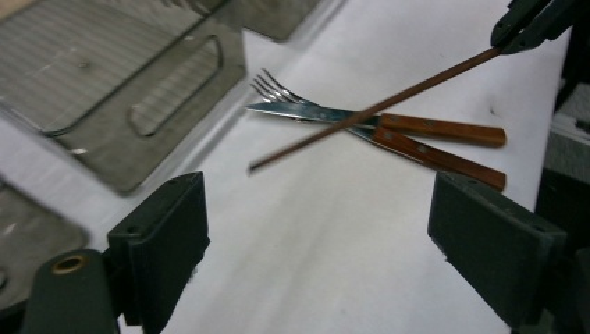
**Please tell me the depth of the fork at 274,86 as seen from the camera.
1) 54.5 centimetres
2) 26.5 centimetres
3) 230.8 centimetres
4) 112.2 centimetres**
2)

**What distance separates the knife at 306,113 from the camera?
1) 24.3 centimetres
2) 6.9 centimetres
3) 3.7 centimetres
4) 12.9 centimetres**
1)

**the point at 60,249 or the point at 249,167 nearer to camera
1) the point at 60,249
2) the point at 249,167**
1)

